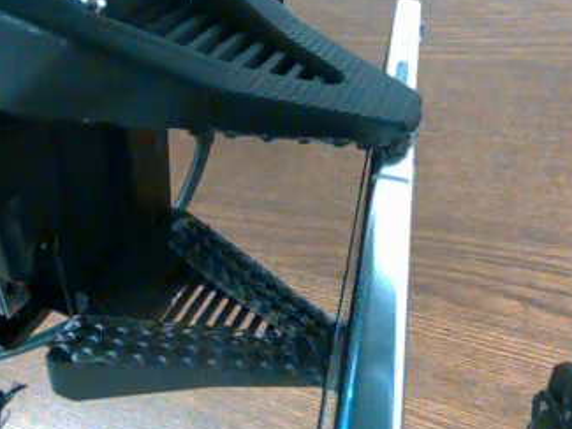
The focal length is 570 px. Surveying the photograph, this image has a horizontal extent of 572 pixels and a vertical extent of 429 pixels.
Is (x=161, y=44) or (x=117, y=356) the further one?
(x=117, y=356)

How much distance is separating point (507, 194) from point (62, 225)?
0.883 ft

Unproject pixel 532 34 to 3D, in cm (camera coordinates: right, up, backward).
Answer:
(16.6, 12.2, -38.0)

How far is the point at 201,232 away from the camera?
18.4cm

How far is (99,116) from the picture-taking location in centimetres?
9.8

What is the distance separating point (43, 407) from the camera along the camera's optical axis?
1.310ft

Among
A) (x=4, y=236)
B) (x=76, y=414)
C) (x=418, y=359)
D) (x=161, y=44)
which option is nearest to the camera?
(x=161, y=44)

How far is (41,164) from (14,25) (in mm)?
45

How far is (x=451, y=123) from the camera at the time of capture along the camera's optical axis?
1.225 feet

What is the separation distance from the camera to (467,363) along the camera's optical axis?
0.30m

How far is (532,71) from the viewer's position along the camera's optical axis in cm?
36.7

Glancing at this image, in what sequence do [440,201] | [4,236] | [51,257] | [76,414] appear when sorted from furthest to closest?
1. [76,414]
2. [440,201]
3. [51,257]
4. [4,236]

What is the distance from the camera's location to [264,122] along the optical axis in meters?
0.10

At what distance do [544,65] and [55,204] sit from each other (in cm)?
33.4

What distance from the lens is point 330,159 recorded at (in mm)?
399

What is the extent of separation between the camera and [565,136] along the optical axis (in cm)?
33.9

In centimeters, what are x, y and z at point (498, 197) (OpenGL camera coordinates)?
(12.5, 1.0, -33.8)

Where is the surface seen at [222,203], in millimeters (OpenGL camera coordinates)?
(-47, 9, -419)

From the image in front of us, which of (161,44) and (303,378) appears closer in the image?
(161,44)

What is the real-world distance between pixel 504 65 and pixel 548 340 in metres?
0.18

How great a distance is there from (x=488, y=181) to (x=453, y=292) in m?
0.07

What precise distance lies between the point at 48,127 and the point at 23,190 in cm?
1.5
